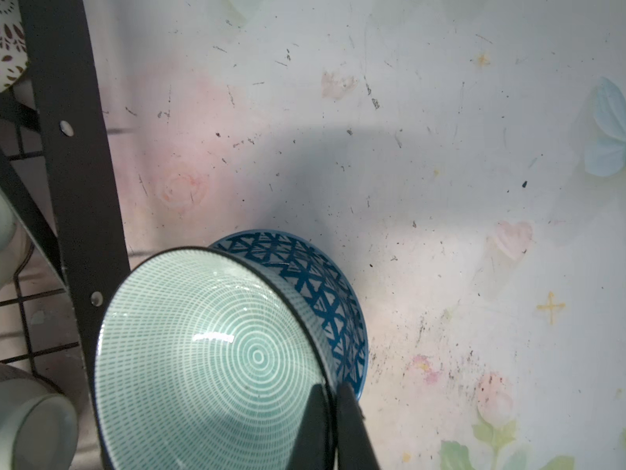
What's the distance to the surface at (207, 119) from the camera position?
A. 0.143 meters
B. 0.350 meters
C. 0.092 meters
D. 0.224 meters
D
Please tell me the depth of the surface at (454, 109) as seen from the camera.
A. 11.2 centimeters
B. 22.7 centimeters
B
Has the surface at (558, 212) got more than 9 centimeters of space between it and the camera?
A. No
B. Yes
B
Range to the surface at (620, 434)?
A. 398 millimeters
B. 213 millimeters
B
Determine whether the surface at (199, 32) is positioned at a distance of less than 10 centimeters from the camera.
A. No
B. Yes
A
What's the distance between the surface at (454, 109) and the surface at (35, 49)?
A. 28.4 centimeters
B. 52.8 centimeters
A
